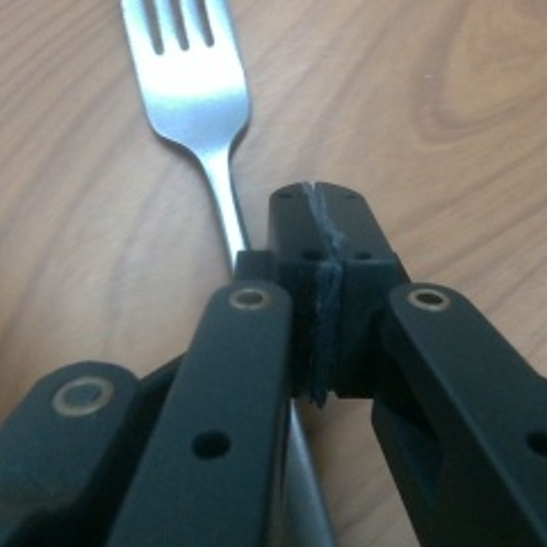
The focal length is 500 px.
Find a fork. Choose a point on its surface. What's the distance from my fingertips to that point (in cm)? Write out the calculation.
Where the fingertips would meet: pixel (300, 252), depth ≈ 10.8 cm
Fork: pixel (197, 108), depth ≈ 11.2 cm
Forward = object depth - fingertip depth = 11.2 - 10.8 = 0.4 cm
Right of the fingertips ≈ -2.3 cm
Down from the fingertips ≈ -3.3 cm
Total distance = sqrt(forward^2 + right^2 + down^2) = sqrt(0.4^2 + (-2.3)^2 + (-3.3)^2) = 4.0 cm
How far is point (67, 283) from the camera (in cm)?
10.4
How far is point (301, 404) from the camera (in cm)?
10.8
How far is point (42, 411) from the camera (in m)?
0.061
